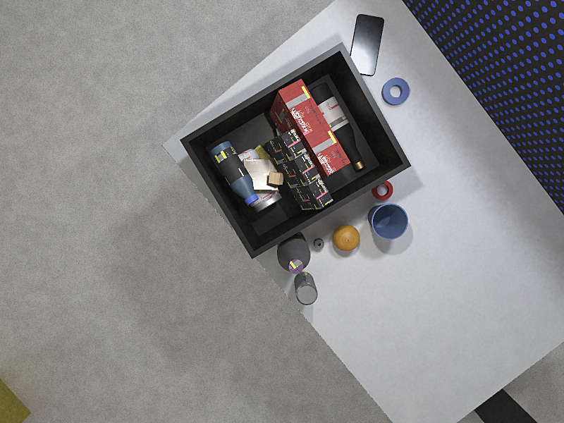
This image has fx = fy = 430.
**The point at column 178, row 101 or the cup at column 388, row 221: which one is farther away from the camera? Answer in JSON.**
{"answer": "point at column 178, row 101"}

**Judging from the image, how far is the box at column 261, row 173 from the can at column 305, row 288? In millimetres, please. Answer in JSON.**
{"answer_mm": 296}

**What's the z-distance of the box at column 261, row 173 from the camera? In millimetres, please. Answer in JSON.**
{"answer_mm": 1000}

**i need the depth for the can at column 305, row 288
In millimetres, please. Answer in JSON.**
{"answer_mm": 1042}

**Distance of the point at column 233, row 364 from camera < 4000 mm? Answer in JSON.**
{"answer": true}

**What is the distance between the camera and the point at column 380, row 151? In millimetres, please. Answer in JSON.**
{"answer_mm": 1063}

